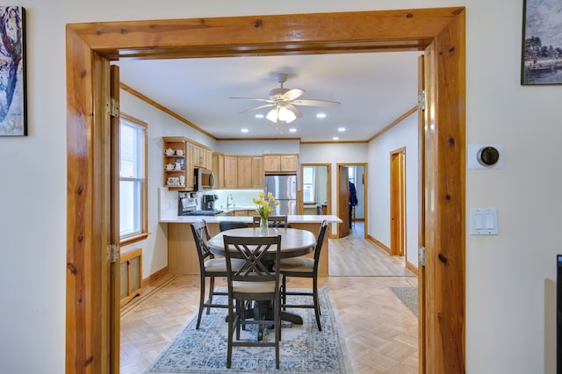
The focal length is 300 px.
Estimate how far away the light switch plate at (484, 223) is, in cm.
127.5
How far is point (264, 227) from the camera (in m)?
3.163
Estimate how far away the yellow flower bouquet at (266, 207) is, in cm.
307.2
